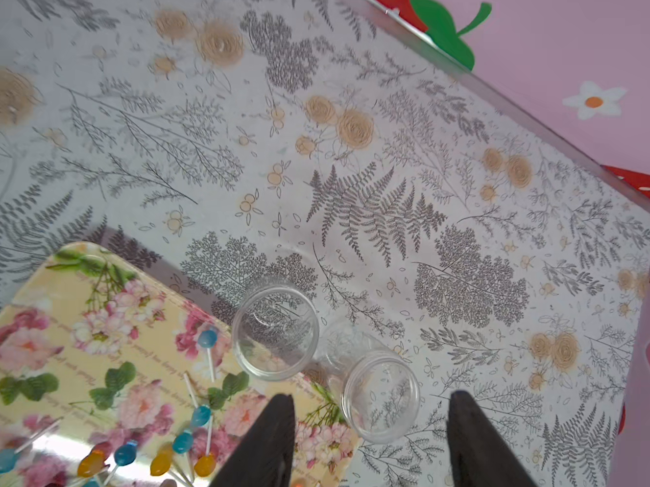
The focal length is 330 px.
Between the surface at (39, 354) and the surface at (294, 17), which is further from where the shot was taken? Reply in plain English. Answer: Probably the surface at (294, 17).
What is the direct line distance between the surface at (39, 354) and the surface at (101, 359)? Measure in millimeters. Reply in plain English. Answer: Close to 41 millimetres.
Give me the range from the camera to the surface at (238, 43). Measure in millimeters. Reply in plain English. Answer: The camera is 330 millimetres from the surface at (238, 43).
